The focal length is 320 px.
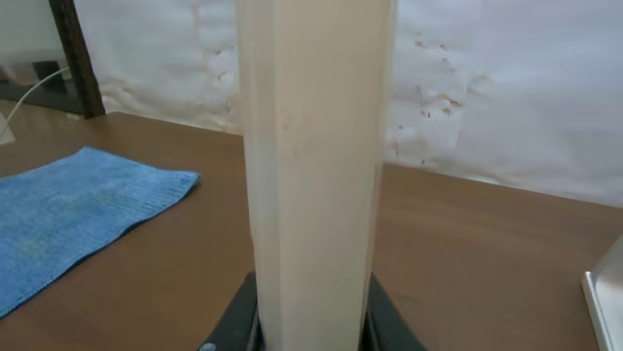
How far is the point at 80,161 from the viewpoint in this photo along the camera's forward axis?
547mm

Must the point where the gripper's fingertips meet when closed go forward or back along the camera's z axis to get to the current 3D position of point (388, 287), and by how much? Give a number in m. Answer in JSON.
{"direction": "forward", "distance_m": 0.195}

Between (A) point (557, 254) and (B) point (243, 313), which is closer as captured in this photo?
(B) point (243, 313)

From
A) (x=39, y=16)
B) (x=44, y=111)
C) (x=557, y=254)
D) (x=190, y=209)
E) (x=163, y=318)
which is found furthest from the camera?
(x=39, y=16)

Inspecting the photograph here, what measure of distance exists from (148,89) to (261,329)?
30.82 inches

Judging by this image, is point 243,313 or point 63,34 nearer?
point 243,313

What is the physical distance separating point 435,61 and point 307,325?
0.44 metres

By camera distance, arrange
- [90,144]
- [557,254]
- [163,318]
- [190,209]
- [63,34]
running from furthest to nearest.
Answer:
[63,34]
[90,144]
[190,209]
[557,254]
[163,318]

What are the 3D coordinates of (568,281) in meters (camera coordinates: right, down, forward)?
(0.240, 0.096, 0.293)

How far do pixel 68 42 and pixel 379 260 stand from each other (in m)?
0.93

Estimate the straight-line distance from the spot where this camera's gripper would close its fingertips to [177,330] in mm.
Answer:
218

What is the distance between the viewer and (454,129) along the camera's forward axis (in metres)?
0.45

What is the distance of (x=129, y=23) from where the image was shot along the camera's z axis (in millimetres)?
676

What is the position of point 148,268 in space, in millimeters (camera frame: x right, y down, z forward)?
(-165, 93, 325)

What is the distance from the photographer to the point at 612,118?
14.35 inches

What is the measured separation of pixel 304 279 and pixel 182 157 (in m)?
0.55

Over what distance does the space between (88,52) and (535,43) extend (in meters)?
0.93

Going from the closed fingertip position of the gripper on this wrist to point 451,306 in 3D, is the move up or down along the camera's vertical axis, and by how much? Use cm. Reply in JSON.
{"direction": "down", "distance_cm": 8.1}

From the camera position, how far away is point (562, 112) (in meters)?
0.38

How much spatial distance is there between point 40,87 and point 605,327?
1.45 m

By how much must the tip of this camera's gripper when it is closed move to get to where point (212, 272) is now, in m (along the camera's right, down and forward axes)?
(-0.097, 0.064, 0.218)

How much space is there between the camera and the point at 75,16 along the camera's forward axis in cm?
76.0

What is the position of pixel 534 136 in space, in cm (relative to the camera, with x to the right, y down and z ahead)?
(29.1, -5.2, 40.7)

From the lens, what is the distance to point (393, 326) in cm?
7.0

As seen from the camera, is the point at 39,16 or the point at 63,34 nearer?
the point at 63,34

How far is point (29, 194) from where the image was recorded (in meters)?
0.45

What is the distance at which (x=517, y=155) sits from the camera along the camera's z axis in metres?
0.42
